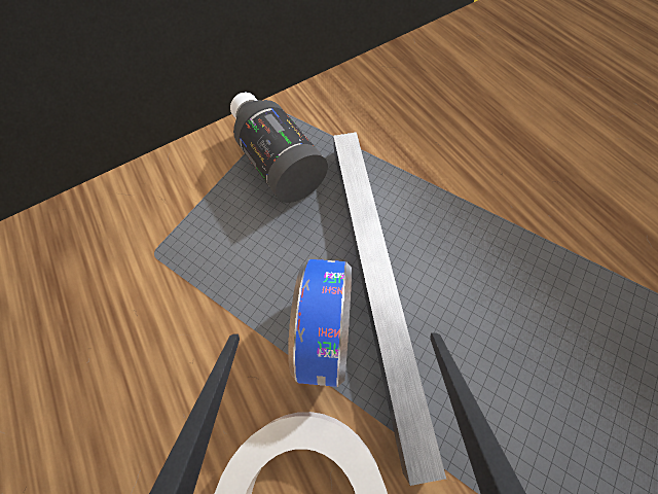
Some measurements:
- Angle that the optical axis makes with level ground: 67 degrees
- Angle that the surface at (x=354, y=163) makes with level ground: 0 degrees
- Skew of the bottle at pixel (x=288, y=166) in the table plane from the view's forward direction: 30 degrees
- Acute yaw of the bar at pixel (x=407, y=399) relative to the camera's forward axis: 4 degrees
